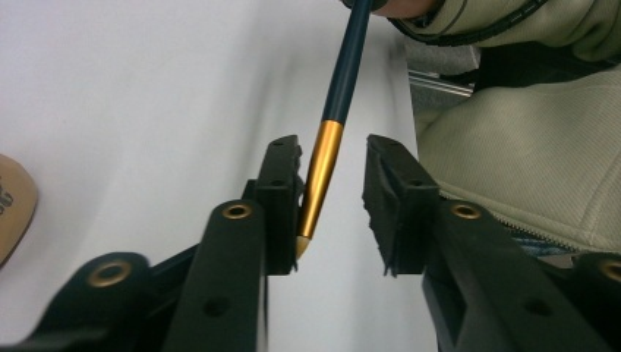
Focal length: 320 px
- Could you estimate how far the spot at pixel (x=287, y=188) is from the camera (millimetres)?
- The camera is 83 millimetres from the spot at pixel (x=287, y=188).
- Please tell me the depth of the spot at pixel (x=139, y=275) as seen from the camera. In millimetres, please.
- I'd say 61 millimetres.
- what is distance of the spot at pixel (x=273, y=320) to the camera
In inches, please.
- I'd say 7.3 inches.
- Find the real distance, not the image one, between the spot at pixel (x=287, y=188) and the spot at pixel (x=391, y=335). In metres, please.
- Roughly 0.151 metres.
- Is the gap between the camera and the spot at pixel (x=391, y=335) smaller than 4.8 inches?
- Nope.
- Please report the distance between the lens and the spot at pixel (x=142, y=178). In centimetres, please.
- That's 22.0 centimetres.
